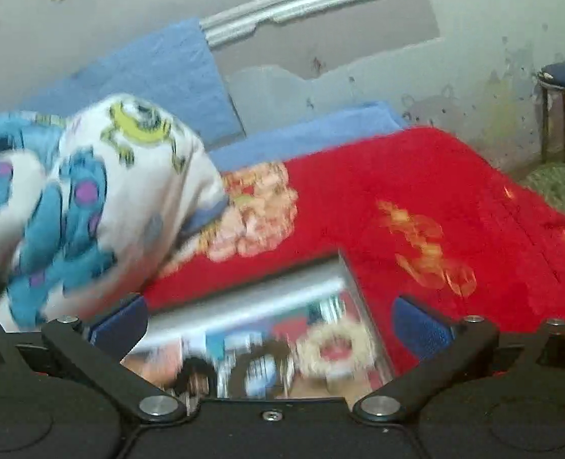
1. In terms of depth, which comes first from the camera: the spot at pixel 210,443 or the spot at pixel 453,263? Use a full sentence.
From the camera's viewpoint, the closer of the spot at pixel 210,443 and the spot at pixel 453,263 is the spot at pixel 210,443.
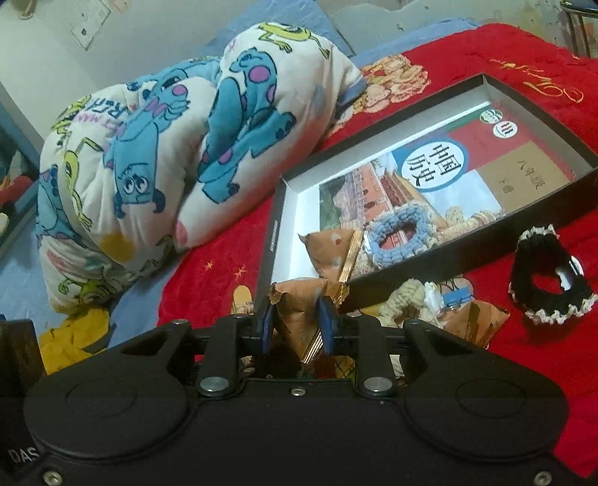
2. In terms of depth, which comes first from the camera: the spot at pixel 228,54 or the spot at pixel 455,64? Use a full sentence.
From the camera's viewpoint, the closer of the spot at pixel 228,54 and the spot at pixel 455,64 is the spot at pixel 455,64.
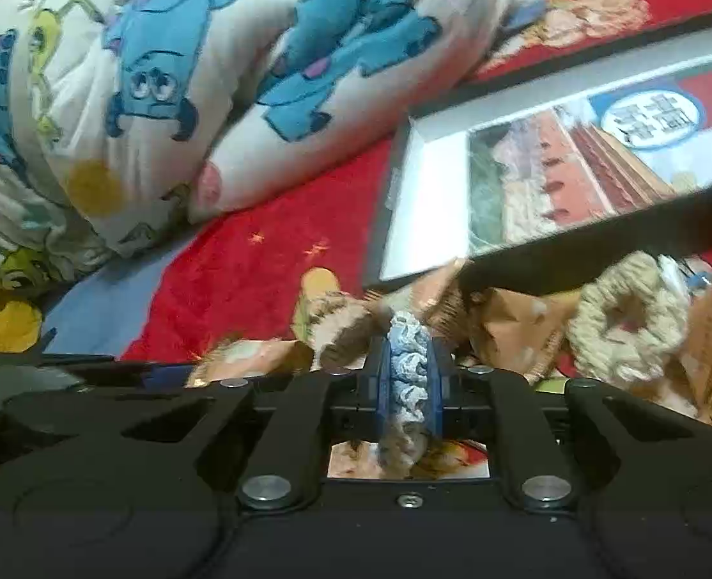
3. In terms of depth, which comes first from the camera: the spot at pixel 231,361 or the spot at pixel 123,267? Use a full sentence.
From the camera's viewpoint, the closer of the spot at pixel 231,361 and the spot at pixel 123,267 is the spot at pixel 231,361.
